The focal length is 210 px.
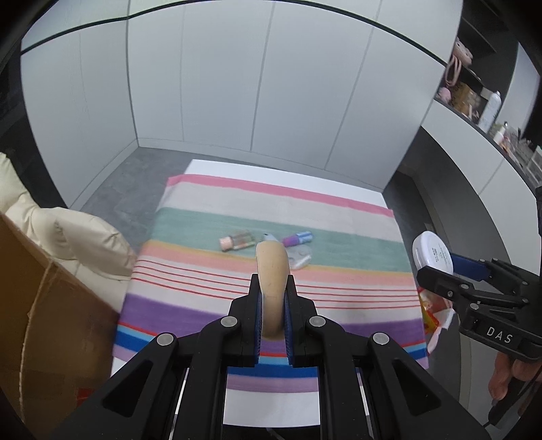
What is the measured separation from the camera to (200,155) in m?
1.26

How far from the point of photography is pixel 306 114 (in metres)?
0.97

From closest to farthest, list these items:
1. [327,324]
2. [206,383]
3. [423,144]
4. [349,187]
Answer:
[206,383]
[327,324]
[349,187]
[423,144]

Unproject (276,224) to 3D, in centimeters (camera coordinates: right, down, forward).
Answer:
(1.5, -0.9, 40.9)

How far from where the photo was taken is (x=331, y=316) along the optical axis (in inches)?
12.09

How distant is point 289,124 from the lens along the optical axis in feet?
3.39

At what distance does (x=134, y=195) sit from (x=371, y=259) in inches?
46.03

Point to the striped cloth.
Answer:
[210, 298]

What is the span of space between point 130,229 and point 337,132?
1185 millimetres

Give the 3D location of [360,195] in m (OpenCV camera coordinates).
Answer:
(0.245, -0.089, 0.515)

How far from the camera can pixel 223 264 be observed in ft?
1.11

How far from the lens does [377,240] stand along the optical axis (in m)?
0.43

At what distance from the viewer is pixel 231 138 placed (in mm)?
1156

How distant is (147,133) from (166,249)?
130.0 cm

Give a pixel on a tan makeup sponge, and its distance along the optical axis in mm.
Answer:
[272, 281], 103 mm

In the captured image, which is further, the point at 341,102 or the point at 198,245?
the point at 341,102

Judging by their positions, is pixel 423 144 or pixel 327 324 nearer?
pixel 327 324

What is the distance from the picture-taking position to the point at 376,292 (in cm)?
34.5

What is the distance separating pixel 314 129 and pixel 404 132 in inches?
20.89
